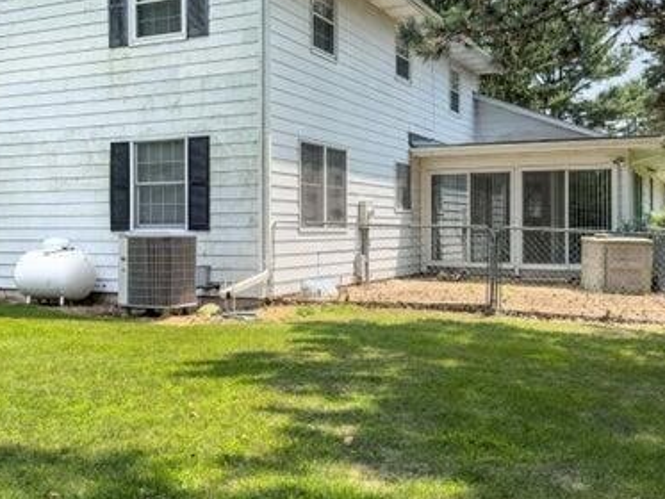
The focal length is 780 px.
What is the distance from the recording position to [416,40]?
742 cm

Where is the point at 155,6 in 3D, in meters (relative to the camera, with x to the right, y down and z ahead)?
(-2.44, -3.36, 10.36)

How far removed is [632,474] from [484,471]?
0.72 metres

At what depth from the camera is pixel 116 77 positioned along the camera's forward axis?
34.5 feet

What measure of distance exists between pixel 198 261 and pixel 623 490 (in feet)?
23.2

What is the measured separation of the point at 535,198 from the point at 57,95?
8884mm

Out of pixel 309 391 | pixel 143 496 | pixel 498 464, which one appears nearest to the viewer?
pixel 143 496

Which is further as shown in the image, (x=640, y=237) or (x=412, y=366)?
(x=640, y=237)

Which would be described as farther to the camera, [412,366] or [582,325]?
[582,325]

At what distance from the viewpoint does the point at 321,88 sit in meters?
11.3

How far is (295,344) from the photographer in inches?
286

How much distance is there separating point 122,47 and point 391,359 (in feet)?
20.7

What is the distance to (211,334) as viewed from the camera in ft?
25.8

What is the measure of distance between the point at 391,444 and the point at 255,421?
0.82m

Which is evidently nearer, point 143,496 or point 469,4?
point 143,496

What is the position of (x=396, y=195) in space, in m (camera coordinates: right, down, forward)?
(1.17, -1.02, 14.43)

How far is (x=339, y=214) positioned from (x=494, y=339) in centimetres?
468

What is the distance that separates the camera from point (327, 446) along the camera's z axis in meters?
4.24

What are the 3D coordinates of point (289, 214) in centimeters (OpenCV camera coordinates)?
(-59, -48, 1047)

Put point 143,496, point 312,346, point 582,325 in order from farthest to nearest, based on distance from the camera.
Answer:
point 582,325
point 312,346
point 143,496

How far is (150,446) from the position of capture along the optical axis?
4080mm

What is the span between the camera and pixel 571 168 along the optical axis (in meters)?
14.6

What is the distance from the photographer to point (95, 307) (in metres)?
10.3
